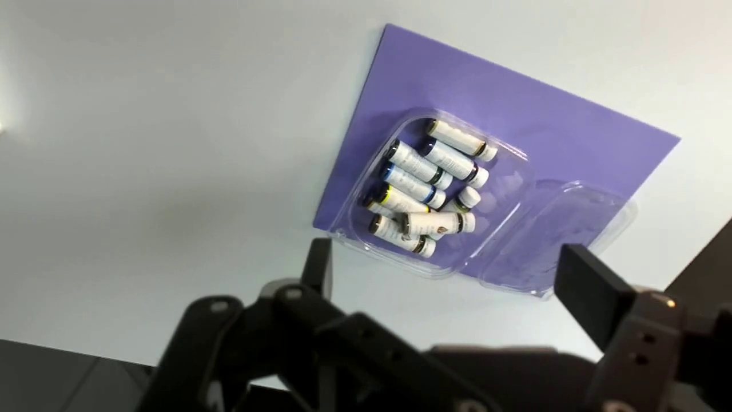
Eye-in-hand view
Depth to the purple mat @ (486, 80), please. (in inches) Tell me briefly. Estimated at 16.1 inches.
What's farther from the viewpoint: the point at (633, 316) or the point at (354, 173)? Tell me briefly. The point at (354, 173), I'd say.
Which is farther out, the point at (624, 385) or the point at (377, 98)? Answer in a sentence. The point at (377, 98) sits farther back.
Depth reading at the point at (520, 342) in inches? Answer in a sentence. The camera is 25.3 inches from the point at (520, 342).
